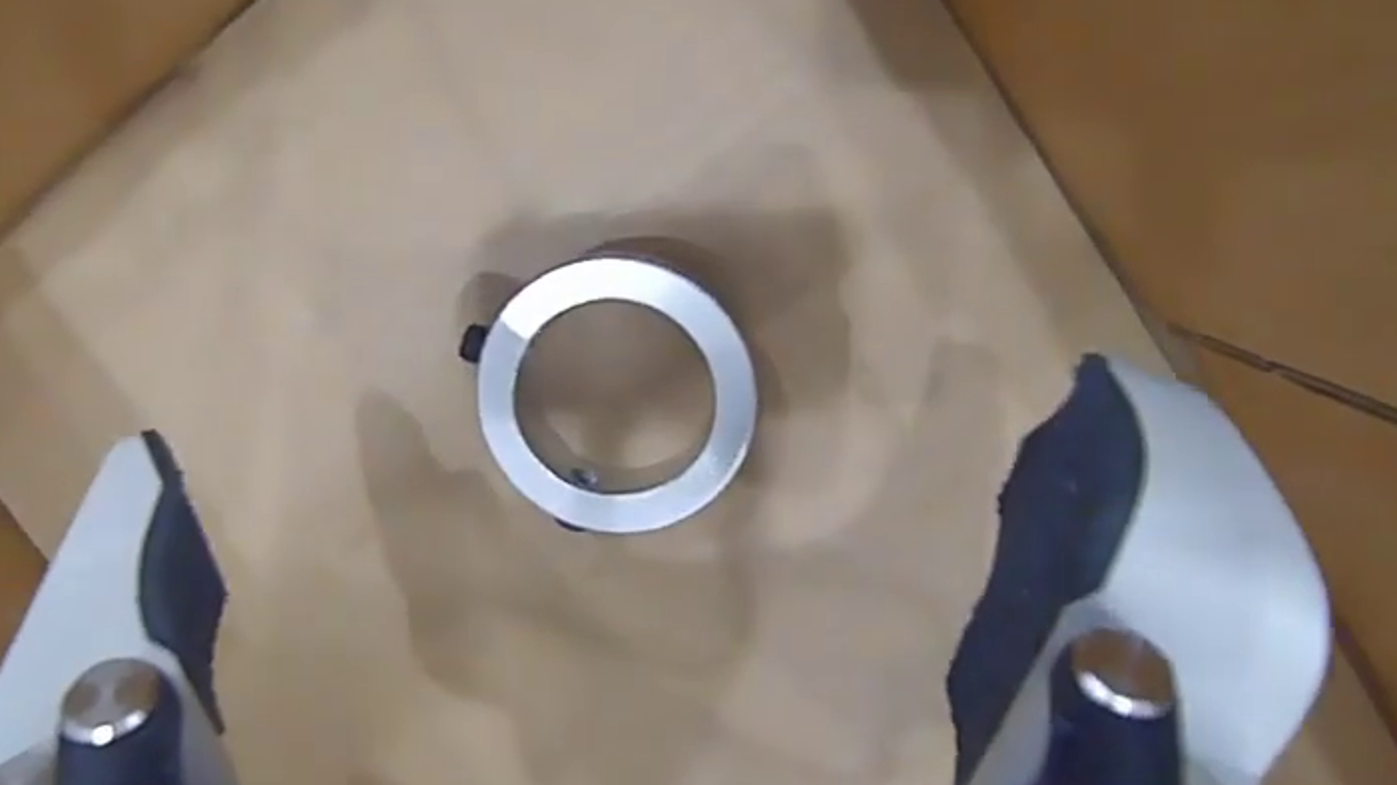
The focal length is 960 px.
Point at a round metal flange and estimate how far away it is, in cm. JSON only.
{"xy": [608, 279], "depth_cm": 15.8}
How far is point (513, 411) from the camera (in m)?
0.165
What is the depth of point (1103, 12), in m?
0.104
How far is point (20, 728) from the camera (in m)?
0.084
